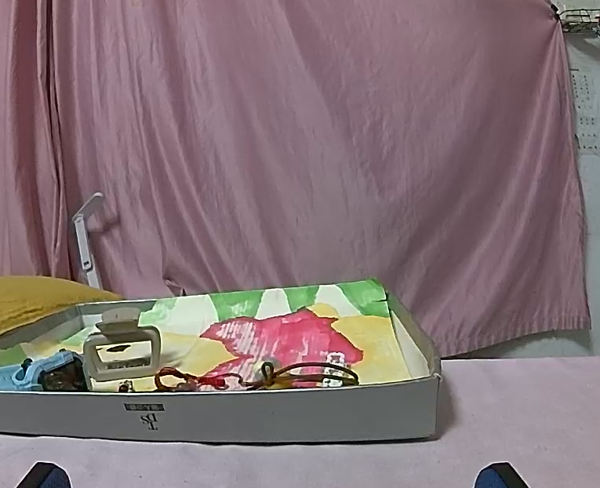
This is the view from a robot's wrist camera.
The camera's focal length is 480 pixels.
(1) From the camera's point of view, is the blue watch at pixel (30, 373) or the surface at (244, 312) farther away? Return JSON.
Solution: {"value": "surface at (244, 312)"}
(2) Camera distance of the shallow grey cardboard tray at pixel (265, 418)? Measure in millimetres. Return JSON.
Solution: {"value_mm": 242}
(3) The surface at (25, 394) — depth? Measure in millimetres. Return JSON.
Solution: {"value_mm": 246}
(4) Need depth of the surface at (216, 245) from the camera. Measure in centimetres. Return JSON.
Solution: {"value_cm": 144.2}
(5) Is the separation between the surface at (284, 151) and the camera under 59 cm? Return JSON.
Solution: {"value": false}
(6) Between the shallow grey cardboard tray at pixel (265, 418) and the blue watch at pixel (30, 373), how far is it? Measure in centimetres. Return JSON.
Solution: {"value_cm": 15.4}
